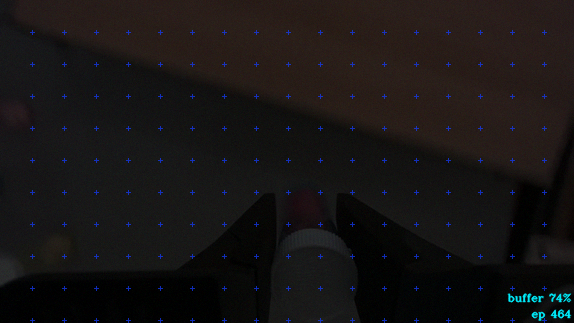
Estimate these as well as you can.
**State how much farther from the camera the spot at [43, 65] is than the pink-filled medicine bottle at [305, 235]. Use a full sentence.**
Along the optical axis, the spot at [43, 65] is offset behind the pink-filled medicine bottle at [305, 235] by 160 mm.

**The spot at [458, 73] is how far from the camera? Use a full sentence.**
The camera's distance to the spot at [458, 73] comes out to 207 mm.

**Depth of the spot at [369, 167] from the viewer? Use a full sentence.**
The distance from the camera to the spot at [369, 167] is 257 mm.

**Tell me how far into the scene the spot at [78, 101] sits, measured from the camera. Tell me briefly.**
The spot at [78, 101] is at a depth of 244 mm.

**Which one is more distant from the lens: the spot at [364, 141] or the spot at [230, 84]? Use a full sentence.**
Of the spot at [364, 141] and the spot at [230, 84], the one farther from the camera is the spot at [364, 141].

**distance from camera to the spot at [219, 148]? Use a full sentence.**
The estimated depth of the spot at [219, 148] from the camera is 251 mm.

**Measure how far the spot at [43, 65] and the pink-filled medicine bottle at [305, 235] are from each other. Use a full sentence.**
The spot at [43, 65] and the pink-filled medicine bottle at [305, 235] sit about 282 mm from each other.

